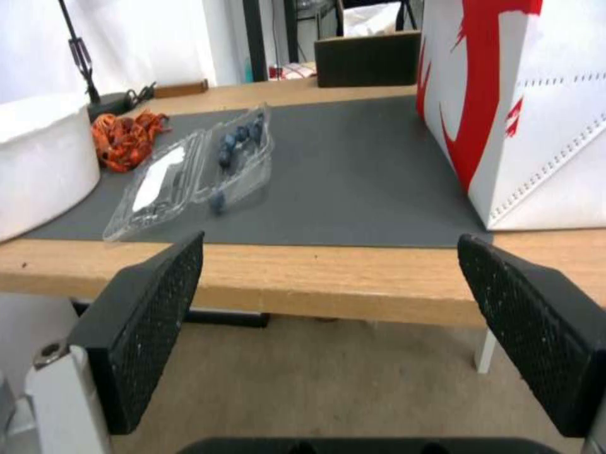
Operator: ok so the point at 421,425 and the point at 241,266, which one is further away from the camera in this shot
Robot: the point at 421,425
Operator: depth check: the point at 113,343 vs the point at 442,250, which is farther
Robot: the point at 442,250
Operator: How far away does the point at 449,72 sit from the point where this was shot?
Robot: ~32.0 cm
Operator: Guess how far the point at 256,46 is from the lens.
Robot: ~95.4 cm
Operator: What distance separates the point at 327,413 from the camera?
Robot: ~105.0 cm
